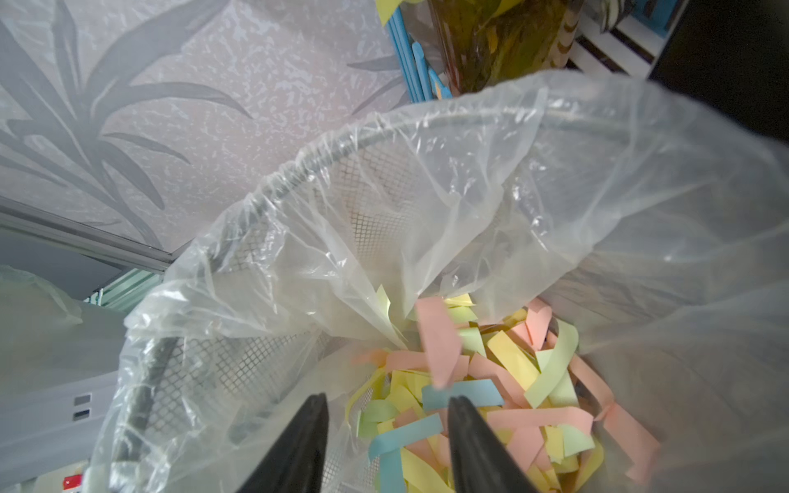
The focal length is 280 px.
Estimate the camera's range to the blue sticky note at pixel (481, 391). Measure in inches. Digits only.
9.2

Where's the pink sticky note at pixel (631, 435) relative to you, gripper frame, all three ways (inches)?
5.5 right, 2.8 down and 1.4 forward

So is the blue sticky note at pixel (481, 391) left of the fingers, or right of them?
right

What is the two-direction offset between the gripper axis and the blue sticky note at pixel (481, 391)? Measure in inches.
3.1 right and 4.6 down

